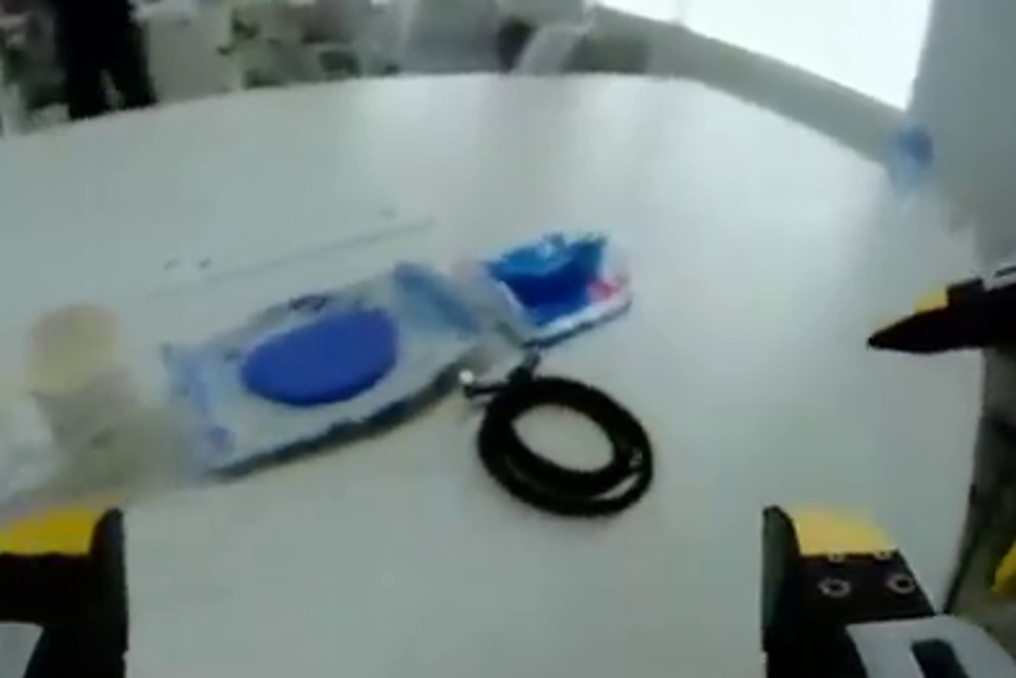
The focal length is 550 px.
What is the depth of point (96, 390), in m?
0.224
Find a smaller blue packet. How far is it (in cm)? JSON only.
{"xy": [553, 277], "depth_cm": 43.2}
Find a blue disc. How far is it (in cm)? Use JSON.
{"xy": [315, 364], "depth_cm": 34.1}
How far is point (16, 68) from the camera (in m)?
1.992
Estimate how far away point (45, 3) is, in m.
1.804
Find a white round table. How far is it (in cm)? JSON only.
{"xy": [754, 233], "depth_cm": 63.5}
